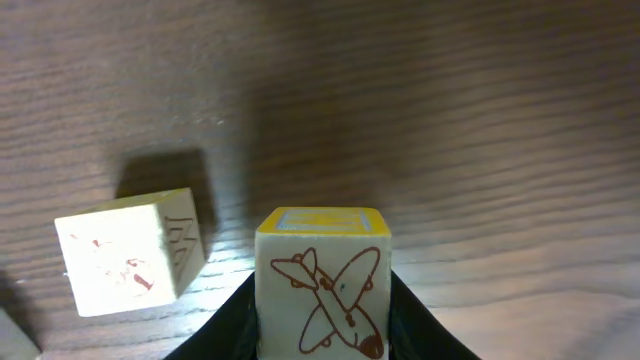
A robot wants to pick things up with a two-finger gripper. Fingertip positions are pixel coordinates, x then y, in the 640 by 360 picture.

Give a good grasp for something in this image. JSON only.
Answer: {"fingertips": [[57, 269], [251, 214]]}

